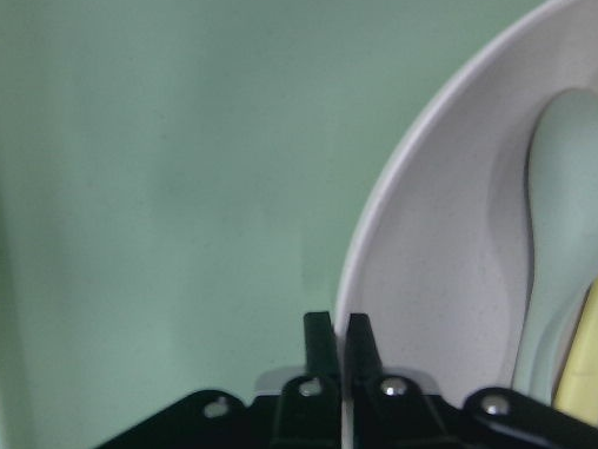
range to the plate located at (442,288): 7 inches
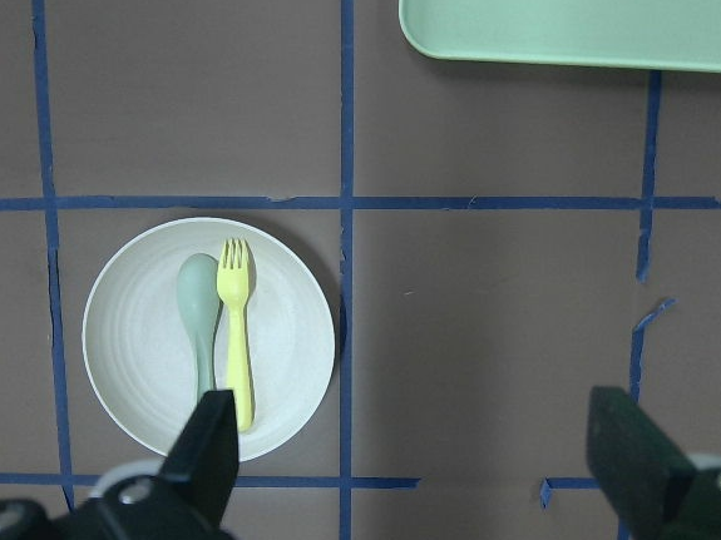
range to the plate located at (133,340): 19 inches
